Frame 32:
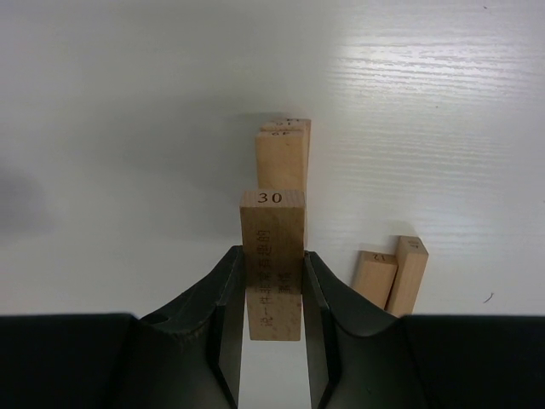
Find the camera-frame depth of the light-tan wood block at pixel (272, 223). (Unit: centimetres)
I'd say 12.1 centimeters.
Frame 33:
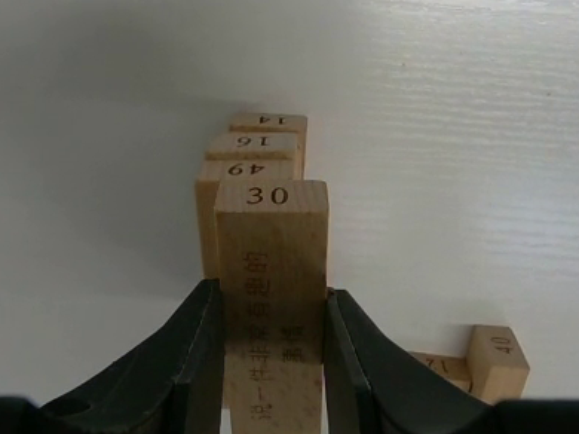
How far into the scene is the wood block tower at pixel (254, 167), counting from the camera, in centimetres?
That's 15.0 centimeters.
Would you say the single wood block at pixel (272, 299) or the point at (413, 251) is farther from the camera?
Probably the point at (413, 251).
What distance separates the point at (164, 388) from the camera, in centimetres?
Approximately 8.1 centimeters.
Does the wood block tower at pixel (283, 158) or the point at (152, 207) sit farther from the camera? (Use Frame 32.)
The point at (152, 207), it's more distant.
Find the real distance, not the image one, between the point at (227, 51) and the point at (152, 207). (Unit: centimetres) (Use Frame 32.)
It comes to 12.5 centimeters.
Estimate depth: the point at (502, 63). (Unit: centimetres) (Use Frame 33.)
Looks like 18.3 centimeters.
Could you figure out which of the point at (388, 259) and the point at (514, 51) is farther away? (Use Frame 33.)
The point at (388, 259) is deeper.
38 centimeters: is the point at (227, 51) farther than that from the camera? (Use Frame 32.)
nope
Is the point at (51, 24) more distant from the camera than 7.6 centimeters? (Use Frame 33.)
yep
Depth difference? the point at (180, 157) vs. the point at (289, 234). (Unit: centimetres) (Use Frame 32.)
By about 11.2 centimeters.
